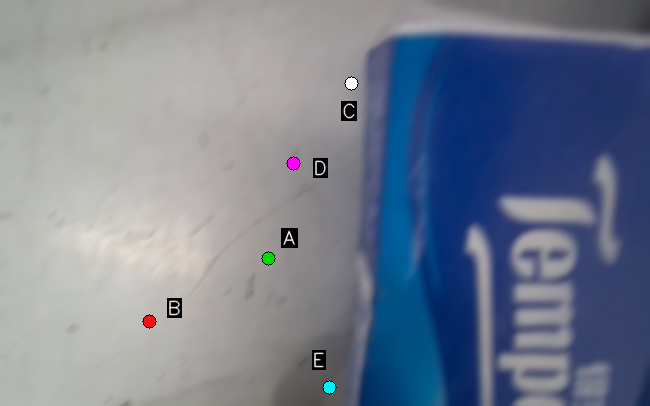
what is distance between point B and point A Roughly 0.033m.
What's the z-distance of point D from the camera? Roughly 0.079m.
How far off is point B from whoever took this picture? Roughly 0.088m.
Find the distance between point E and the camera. Roughly 0.095m.
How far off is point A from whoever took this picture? Roughly 0.085m.
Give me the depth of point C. Roughly 0.075m.
